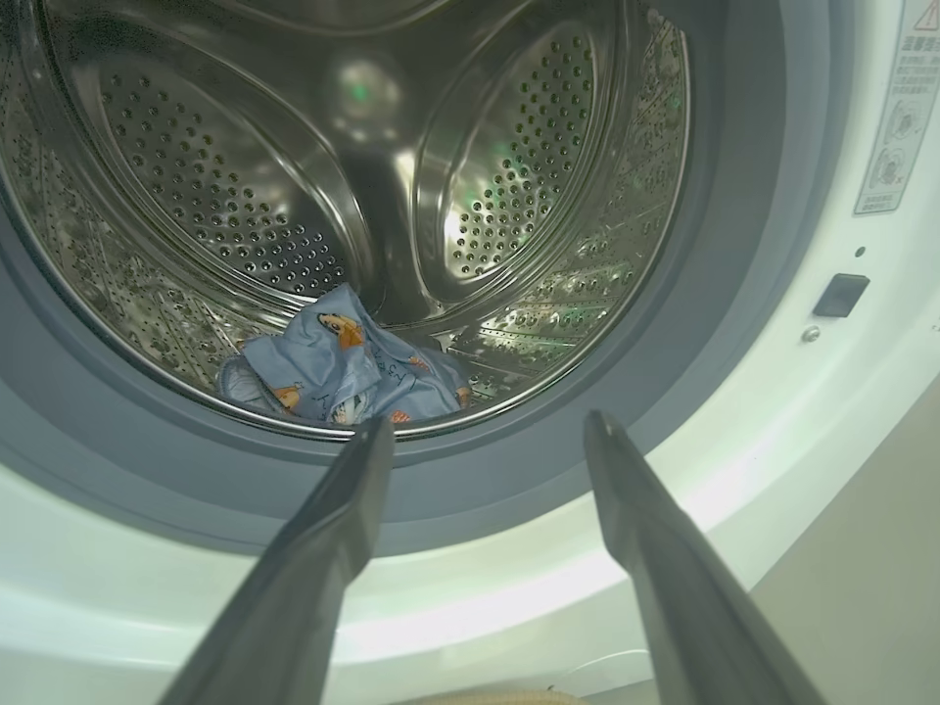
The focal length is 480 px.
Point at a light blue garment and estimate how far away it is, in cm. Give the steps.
Position in the image: (334, 370)
Endpoints: (246, 341), (460, 371)
Size in the image = √((460 − 246)² + (371 − 341)²) = 216 px
True size ≈ 16.7 cm
Distance = focal length × true size ÷ size in the image = 480 × 16.7 ÷ 216 = 37.1 cm
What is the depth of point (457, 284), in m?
0.558
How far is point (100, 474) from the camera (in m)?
0.177
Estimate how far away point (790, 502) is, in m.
0.309
